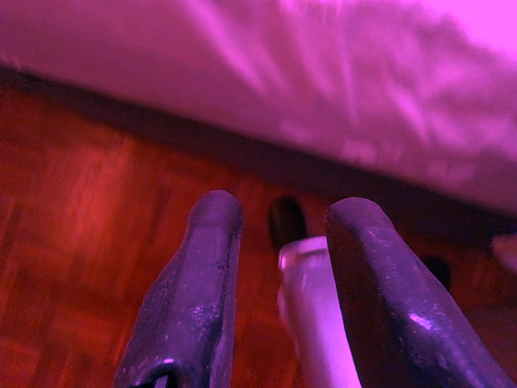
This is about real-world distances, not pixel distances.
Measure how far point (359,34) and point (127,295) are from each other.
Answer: 652 mm
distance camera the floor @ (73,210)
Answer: 671 mm
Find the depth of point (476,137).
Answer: 249 mm
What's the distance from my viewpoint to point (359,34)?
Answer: 227 mm
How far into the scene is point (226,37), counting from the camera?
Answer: 244 mm
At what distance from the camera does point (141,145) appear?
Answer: 667 mm
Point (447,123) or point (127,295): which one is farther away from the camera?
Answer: Point (127,295)
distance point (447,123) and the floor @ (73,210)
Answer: 691 mm
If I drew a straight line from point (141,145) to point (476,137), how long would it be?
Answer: 594 mm
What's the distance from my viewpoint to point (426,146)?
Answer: 263 mm
